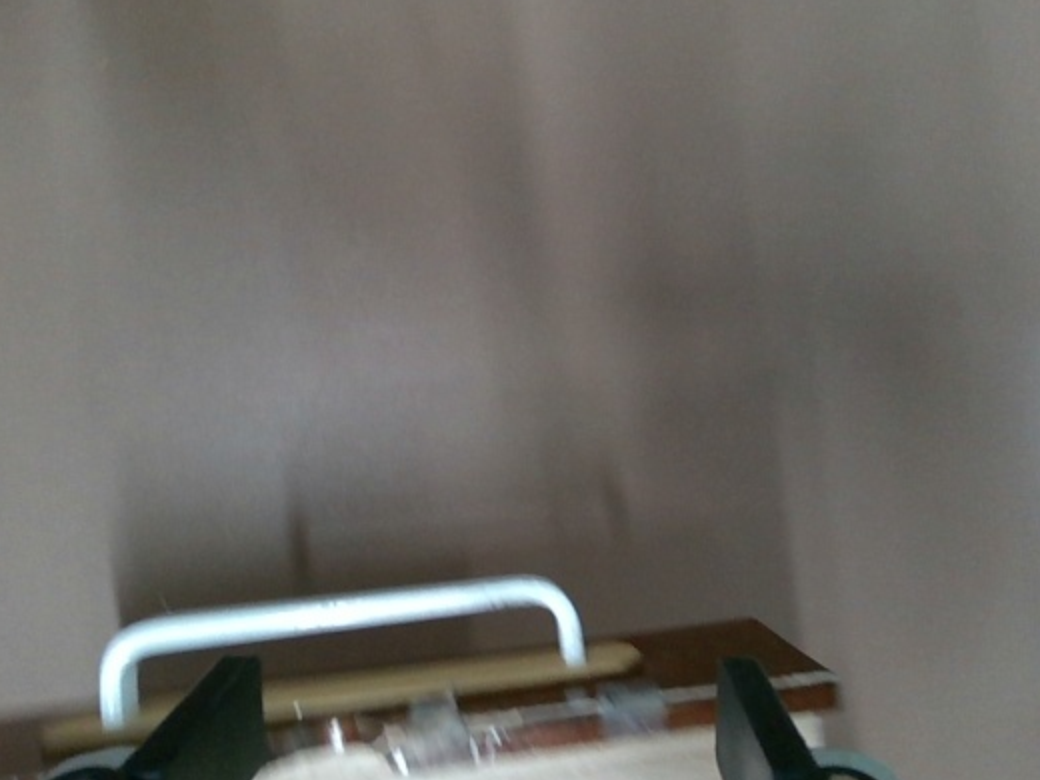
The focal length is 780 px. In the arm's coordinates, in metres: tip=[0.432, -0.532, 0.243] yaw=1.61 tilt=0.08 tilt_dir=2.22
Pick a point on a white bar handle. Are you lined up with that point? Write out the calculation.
White bar handle: pixel (127, 655)
Going straight down, the gripper lands at: (490, 481)
Error right in the picture: about -0.141 m
Error up in the picture: about -0.044 m
Picture right, in the arm's axes = (cos(yaw), sin(yaw)) = (cos(1.61), sin(1.61)) = (-0.039, 0.999)
Picture up, in the arm's axes = (-sin(yaw), cos(yaw)) = (-0.999, -0.039)
Move = error right * picture right + error up * picture up = -0.141 * (-0.039, 0.999) + (-0.044) * (-0.999, -0.039) = (0.049, -0.139) m
Target = tip + move = (0.432, -0.532) + (0.049, -0.139) = (0.481, -0.671) m
Distance to move = sqrt(0.049^2 + (-0.139)^2) = 0.147 m
Lined up (within 0.02 m)? 0.147 >= 0.02, so no
